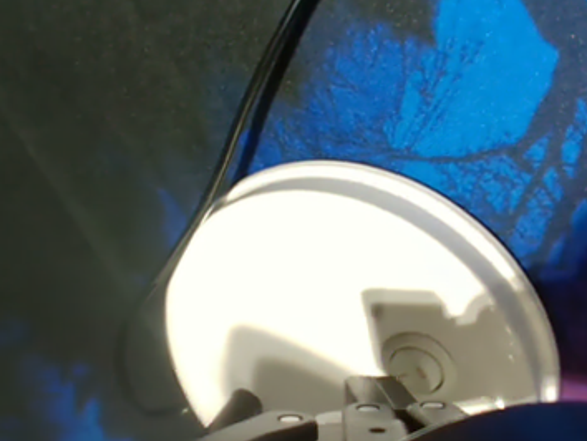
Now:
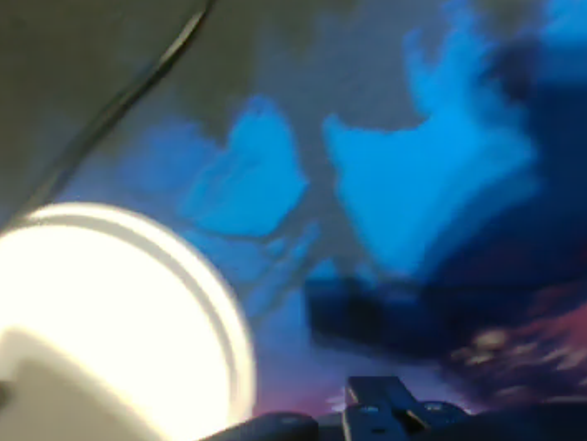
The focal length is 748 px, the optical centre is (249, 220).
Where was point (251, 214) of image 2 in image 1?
[488, 119]
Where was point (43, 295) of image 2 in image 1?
[259, 283]
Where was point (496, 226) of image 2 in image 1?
out of view
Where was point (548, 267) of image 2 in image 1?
out of view
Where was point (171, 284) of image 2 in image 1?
[405, 234]
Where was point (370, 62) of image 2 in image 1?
out of view
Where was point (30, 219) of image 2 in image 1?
[226, 200]
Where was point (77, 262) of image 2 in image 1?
[285, 235]
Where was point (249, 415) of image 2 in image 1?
[552, 384]
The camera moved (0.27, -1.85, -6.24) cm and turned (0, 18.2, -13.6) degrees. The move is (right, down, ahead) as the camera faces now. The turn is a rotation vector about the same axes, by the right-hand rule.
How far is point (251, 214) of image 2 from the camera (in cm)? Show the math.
In image 1: (488, 119)
Lens distortion: small
Without the rotation = (488, 119) rotated by (0, -18.2, 13.6) degrees = (261, 153)
Shift in y = 153 - 214 = -61 px
Pixels from centre = 153 - 220 = -67 px
Depth = (focal length × move down - pixels from centre × move ahead) / shift = (748 × (-1.85) - (-67) × (-6.24)) / (-61) = (-1383.8 - 418.08) / (-61) = -1801.88 / (-61) = 29.5 cm
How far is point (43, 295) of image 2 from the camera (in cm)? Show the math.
In image 1: (259, 283)
Lens distortion: small
Without the rotation = (259, 283) rotated by (0, -18.2, 13.6) degrees = (0, 258)
Shift in x = 0 - 43 = -43 px
Pixels from centre = 0 - 249 = -249 px
Depth = (focal length × move right - pixels from centre × move ahead) / shift = (748 × 0.27 - (-249) × (-6.24)) / (-43) = (201.96 - 1553.76) / (-43) = -1351.8 / (-43) = 31.4 cm
